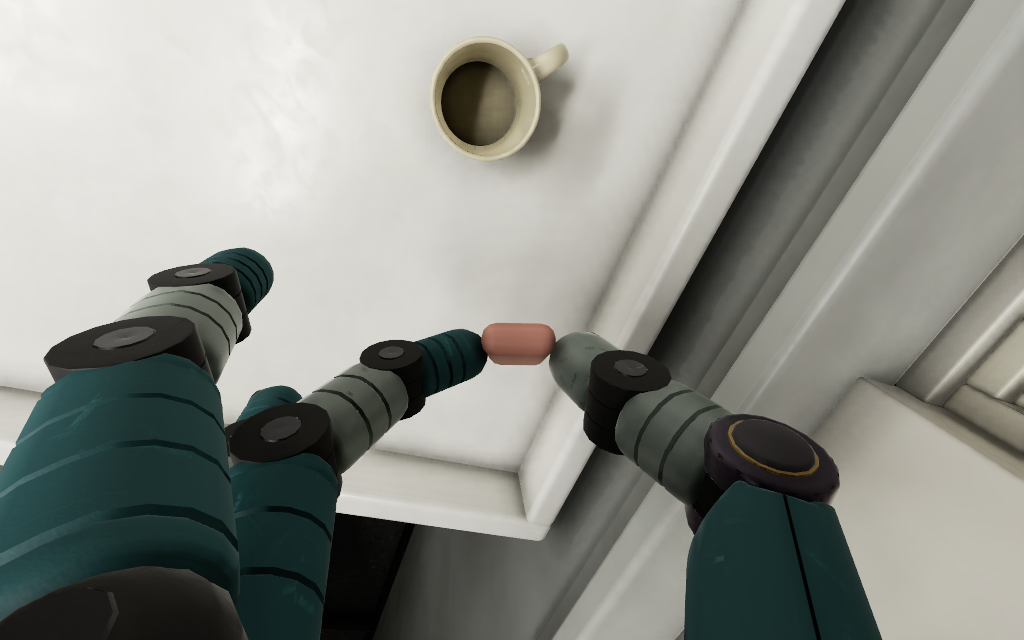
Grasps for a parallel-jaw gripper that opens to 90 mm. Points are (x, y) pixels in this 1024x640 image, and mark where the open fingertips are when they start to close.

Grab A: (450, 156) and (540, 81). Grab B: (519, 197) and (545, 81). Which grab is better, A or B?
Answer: A

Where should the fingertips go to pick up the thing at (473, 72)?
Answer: [[502, 164], [503, 34]]

